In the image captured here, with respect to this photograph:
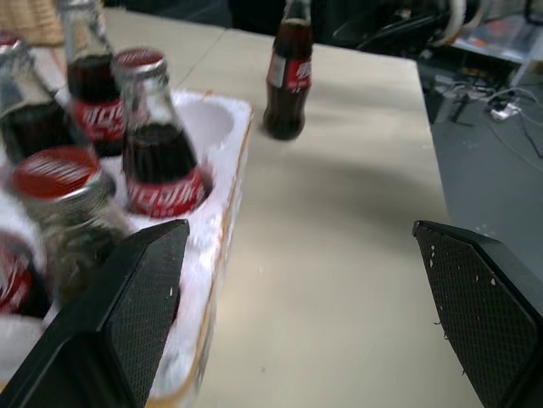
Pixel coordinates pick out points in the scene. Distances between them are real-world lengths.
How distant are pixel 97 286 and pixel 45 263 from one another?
0.088m

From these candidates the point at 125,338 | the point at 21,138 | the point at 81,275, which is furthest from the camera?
the point at 21,138

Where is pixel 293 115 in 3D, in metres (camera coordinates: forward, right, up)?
(0.416, 0.028, 0.112)

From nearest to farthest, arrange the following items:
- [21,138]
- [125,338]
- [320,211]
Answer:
1. [125,338]
2. [21,138]
3. [320,211]

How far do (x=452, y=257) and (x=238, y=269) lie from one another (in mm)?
235

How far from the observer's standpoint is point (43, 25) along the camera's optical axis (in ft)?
1.761

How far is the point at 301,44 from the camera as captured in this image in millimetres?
364

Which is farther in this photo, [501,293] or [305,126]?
[305,126]

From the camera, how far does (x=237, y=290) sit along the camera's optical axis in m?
0.286

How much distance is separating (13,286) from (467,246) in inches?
8.14

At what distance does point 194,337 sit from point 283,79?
309mm

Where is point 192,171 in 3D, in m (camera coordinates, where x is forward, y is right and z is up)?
(0.218, -0.051, 0.022)

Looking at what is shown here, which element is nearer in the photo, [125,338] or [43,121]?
[125,338]

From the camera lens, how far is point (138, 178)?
0.205 m

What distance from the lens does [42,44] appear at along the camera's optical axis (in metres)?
0.552

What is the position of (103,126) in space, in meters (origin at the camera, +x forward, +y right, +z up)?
(0.272, -0.136, 0.064)

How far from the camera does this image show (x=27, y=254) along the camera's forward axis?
192 mm

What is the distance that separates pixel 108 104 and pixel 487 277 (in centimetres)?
28.1

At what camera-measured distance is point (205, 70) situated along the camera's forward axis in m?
0.557

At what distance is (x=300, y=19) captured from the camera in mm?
355

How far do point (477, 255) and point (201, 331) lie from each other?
13.1 cm

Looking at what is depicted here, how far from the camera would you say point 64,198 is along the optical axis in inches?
4.14
